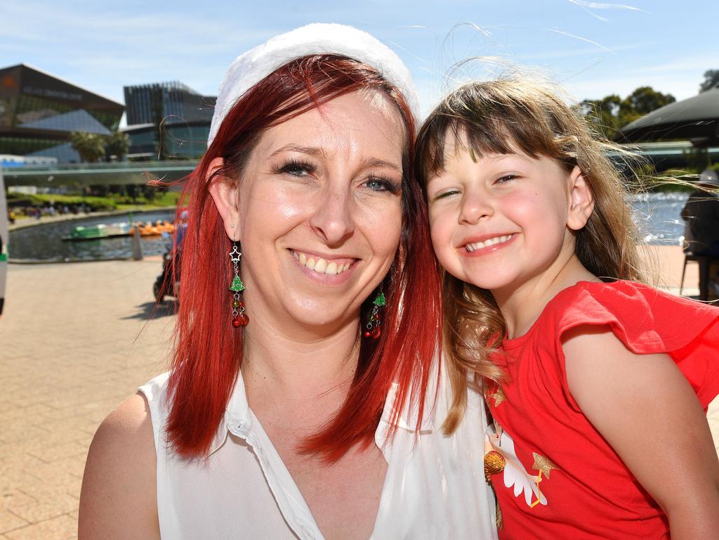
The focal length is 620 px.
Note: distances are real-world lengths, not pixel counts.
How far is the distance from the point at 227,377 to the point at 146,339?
719 centimetres

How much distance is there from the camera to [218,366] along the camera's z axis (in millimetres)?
1862

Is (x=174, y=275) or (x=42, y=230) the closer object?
(x=174, y=275)

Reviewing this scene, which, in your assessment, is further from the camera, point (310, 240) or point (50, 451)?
point (50, 451)

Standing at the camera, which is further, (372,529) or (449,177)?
(449,177)

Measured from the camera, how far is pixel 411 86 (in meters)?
1.93

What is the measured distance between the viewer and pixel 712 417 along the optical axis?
504 centimetres

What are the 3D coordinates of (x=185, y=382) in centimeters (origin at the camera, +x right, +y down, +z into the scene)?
(-51, 33, 184)

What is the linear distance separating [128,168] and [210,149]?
170 ft

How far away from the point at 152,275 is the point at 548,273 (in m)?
14.8

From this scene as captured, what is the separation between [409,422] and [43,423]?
486 centimetres

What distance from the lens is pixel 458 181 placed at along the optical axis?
6.72 feet

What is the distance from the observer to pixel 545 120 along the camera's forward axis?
2.03 metres

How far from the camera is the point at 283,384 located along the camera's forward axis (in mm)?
1947

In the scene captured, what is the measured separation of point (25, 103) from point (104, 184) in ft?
71.3

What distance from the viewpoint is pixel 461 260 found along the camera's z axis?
2031 mm

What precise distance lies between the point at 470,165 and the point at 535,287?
1.50 feet

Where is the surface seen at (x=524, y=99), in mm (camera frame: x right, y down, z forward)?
(541, -559, 2049)

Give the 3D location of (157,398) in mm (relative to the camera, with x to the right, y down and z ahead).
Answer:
(-584, 371, 1806)

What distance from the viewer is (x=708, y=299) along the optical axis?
307 inches

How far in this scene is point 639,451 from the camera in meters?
1.58

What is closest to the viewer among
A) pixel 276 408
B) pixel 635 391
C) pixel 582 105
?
pixel 635 391

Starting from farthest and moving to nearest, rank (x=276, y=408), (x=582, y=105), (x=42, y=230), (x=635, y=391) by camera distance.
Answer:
(x=42, y=230) → (x=582, y=105) → (x=276, y=408) → (x=635, y=391)
